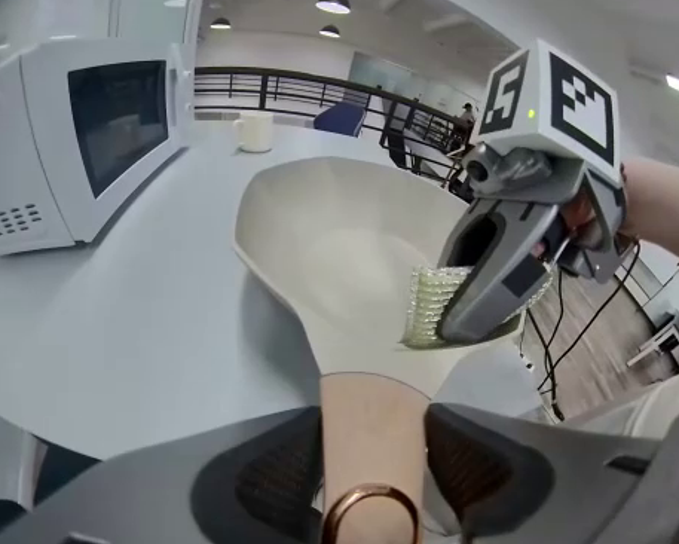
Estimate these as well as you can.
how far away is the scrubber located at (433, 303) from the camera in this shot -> About 12.9 cm.
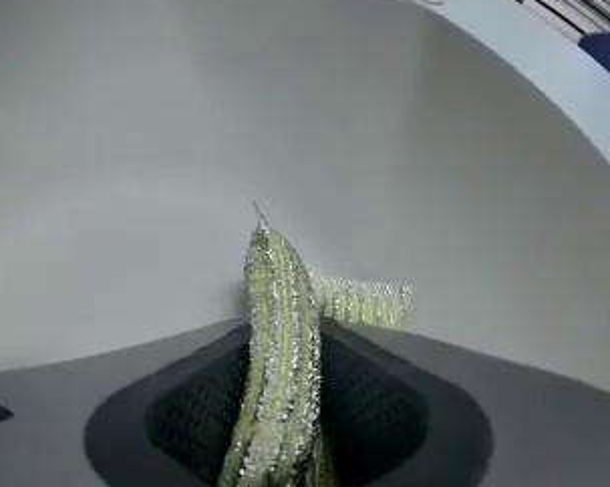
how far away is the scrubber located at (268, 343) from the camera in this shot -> About 9.1 cm.
